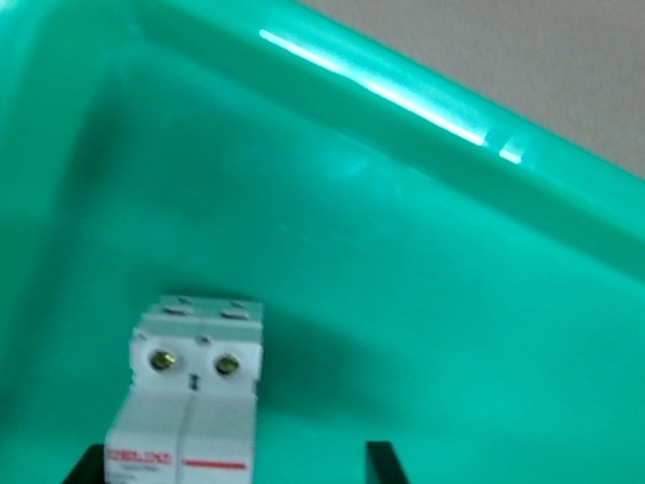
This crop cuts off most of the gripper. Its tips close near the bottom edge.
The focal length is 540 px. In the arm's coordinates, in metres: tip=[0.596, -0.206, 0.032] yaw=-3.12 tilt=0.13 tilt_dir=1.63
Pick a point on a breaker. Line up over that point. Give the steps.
Breaker: pixel (184, 458)
Going straight down, the gripper lands at: (241, 462)
Gap right in the image ≈ -0.011 m
Gap up in the image ≈ 0.022 m
Image right, in the arm's axes = (cos(yaw), sin(yaw)) = (cos(-3.12), sin(-3.12)) = (-1.000, -0.022)
Image up, in the arm's axes = (-sin(yaw), cos(yaw)) = (0.022, -1.000)
Move = gap right · image right + gap up · image up = -0.011 · (-1.000, -0.022) + 0.022 · (0.022, -1.000) = (0.011, -0.022) m
Goal = tip + move = (0.596, -0.206) + (0.011, -0.022) = (0.607, -0.228) m
Distance to move = √(0.011² + (-0.022)²) = 0.025 m
Lined up before moving (within 0.02 m)? 0.025 ≥ 0.02, so no
